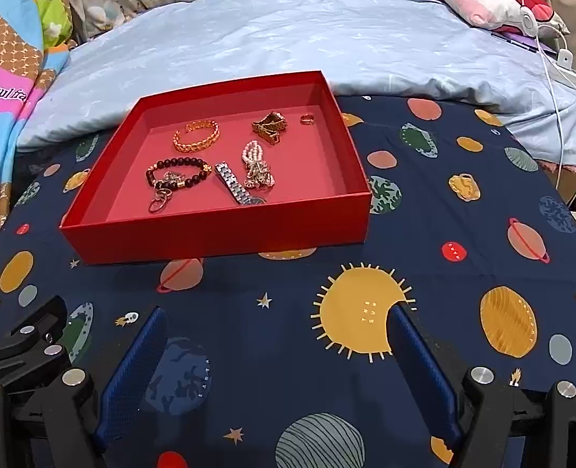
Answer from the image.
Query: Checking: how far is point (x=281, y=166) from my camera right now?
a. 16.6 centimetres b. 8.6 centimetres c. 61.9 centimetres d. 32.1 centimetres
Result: d. 32.1 centimetres
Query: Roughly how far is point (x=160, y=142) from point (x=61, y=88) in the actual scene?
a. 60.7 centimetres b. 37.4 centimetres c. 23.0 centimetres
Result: b. 37.4 centimetres
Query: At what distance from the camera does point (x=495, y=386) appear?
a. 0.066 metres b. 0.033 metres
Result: a. 0.066 metres
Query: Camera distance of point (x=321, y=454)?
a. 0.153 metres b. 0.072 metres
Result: a. 0.153 metres
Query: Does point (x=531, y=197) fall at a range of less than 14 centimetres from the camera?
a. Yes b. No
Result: b. No
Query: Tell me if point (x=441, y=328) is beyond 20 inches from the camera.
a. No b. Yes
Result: a. No
